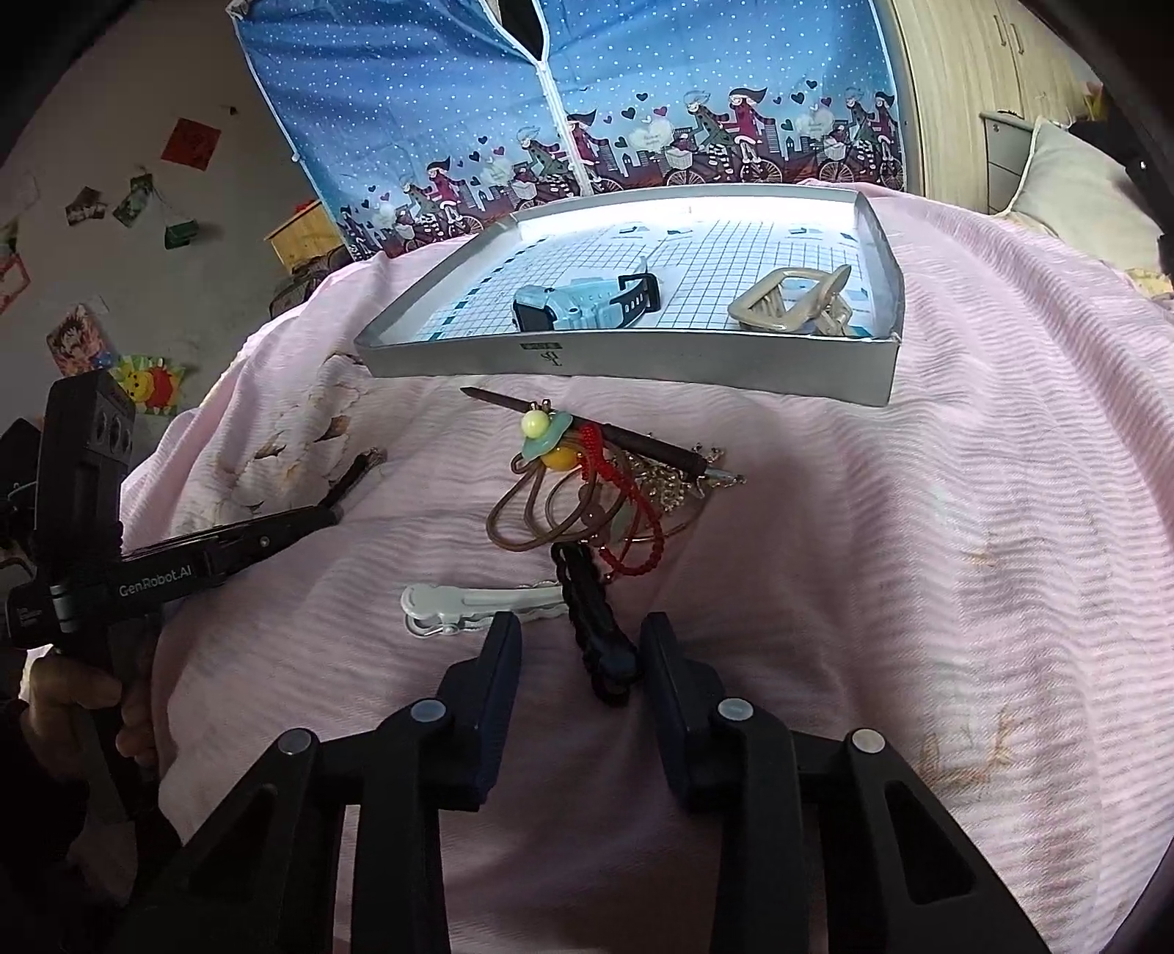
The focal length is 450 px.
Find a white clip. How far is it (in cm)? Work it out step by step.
Position in the image: (434, 610)
Opposite edges: (404, 613), (561, 592)
Size in the image = √((561 - 404)² + (613 - 592)²) = 158 px
Real size ≈ 4.6 cm
Depth = focal length × real size / size in the image = 450 × 4.6 / 158 = 13.1 cm
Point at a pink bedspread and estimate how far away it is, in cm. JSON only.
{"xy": [952, 568], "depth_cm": 9.6}
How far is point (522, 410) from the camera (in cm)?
21.3
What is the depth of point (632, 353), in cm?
19.1
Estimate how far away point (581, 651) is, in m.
0.12
